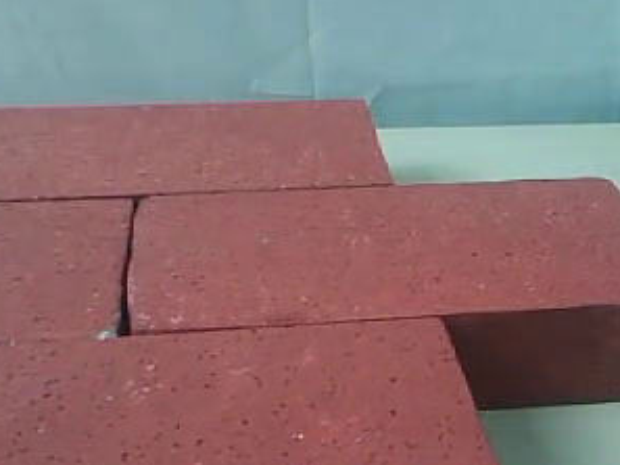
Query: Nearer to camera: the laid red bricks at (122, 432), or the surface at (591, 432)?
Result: the laid red bricks at (122, 432)
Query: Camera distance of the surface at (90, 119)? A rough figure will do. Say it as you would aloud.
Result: fifty-eight centimetres
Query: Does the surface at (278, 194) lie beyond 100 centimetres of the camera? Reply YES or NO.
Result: NO
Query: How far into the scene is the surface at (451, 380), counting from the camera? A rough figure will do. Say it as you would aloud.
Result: thirty-seven centimetres
